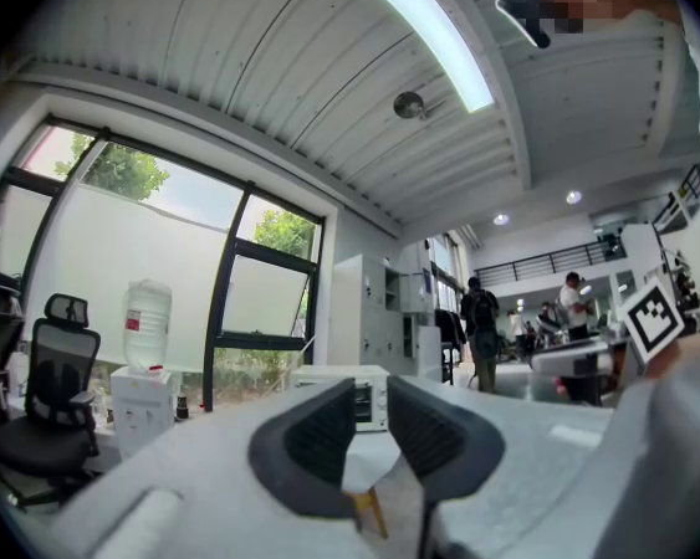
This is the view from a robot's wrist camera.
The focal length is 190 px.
Point column 358, row 200 appears at a camera distance of 7.2 ft.
The depth of point column 336, row 291 is 5.6 ft.
The distance from the camera to point column 408, row 322 comes out to 5.8 ft.
The z-distance from the camera to point column 389, row 355 is 5.0 ft.
The estimated distance from point column 408, row 322 to point column 422, row 355 is 1.4 ft.
Point column 262, row 158 and point column 422, row 355 differ in depth, and the closer of them is point column 262, row 158.
The range from the camera to point column 404, row 131 is 4.5 ft.
The distance of point column 389, row 355 from point column 358, row 200 is about 5.8 ft.
